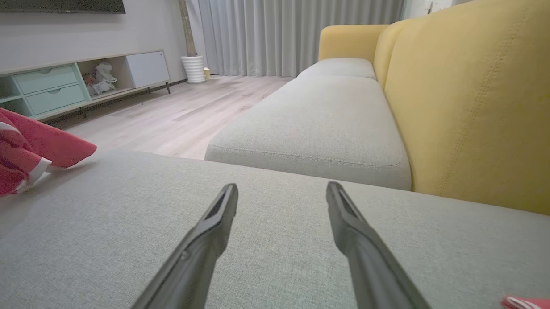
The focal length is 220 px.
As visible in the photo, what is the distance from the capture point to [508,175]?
0.361 metres

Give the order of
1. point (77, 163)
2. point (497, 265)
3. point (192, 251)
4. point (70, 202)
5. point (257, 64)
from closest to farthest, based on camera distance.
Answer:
point (192, 251)
point (497, 265)
point (70, 202)
point (77, 163)
point (257, 64)

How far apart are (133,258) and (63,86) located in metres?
2.262

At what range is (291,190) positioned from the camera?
35.0cm

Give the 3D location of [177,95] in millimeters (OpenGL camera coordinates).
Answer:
(-1189, 720, -2743)

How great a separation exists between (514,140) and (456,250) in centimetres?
25.4

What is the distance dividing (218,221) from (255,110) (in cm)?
74.2

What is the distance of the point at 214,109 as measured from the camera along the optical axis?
212.8 centimetres

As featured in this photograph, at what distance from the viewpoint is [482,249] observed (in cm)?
23.2

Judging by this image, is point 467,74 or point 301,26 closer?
point 467,74

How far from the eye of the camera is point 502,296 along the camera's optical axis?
18.0cm

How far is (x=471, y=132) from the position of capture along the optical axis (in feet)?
1.215

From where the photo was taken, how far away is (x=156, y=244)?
0.252 m

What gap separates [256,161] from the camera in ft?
1.885

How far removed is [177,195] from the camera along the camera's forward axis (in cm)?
34.0

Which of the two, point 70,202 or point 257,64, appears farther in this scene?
point 257,64

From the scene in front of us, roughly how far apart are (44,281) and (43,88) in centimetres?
215.9

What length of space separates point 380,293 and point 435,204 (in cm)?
33.9

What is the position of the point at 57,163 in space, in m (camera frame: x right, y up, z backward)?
(-0.433, -0.018, -0.427)

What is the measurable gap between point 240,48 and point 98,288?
13.430 feet

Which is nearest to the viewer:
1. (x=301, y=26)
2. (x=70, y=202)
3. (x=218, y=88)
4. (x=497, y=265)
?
(x=497, y=265)

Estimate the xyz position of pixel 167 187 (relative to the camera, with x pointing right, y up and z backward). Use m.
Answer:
(-0.178, -0.056, -0.361)

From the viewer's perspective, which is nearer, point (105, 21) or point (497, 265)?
point (497, 265)
